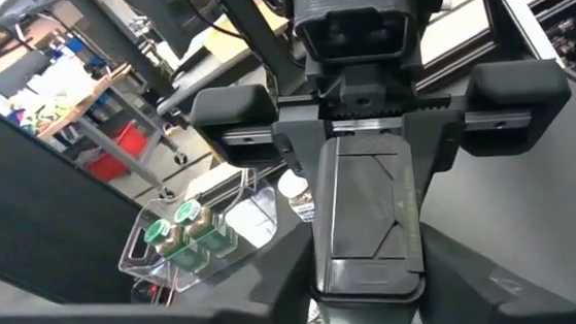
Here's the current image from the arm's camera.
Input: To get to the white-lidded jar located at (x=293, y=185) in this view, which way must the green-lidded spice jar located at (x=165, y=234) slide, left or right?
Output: right
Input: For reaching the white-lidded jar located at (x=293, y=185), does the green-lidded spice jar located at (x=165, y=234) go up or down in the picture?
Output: up
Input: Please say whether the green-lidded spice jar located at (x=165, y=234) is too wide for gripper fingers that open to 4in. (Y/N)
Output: N
